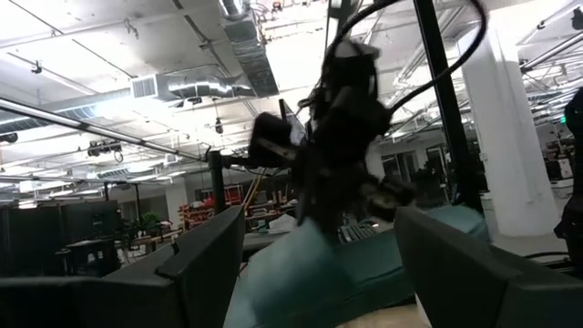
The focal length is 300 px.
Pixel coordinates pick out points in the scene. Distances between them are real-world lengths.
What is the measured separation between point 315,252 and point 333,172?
105mm

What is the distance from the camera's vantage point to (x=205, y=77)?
3580 millimetres

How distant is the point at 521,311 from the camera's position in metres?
0.05

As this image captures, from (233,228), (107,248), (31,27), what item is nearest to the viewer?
(233,228)

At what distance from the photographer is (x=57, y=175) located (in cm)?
521.7

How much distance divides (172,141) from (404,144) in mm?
4086

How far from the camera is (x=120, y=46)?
3070mm

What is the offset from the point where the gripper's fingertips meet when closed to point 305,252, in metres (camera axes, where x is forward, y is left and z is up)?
(0.075, 0.003, -0.035)

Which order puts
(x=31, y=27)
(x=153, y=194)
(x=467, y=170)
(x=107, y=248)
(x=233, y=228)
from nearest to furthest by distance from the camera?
(x=233, y=228) → (x=467, y=170) → (x=31, y=27) → (x=107, y=248) → (x=153, y=194)

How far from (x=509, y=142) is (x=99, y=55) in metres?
4.64

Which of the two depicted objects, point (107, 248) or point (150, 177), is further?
point (150, 177)

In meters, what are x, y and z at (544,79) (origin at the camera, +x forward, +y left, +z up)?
(4.793, -4.111, 1.432)

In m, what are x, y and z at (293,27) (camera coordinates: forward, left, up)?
(3.043, 0.004, 1.440)

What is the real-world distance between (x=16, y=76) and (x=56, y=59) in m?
0.56

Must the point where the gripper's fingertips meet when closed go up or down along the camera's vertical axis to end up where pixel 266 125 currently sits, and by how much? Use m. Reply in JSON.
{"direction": "up", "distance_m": 0.063}

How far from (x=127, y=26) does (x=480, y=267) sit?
3.48 meters

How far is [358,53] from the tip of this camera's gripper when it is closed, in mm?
207

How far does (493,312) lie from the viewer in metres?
0.06

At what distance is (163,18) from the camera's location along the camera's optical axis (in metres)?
2.79

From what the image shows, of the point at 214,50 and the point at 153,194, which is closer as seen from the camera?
the point at 214,50

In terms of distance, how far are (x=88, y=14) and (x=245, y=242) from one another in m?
2.70

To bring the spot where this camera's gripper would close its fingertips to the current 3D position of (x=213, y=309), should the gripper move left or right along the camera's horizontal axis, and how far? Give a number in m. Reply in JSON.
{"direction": "left", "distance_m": 0.031}

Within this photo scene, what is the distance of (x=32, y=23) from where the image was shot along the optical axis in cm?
260.5

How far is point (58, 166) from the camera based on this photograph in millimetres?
5237

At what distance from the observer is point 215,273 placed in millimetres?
77

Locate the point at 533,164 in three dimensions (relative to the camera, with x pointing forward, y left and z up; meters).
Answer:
(3.301, -2.707, 0.027)

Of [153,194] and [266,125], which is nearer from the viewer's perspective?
[266,125]
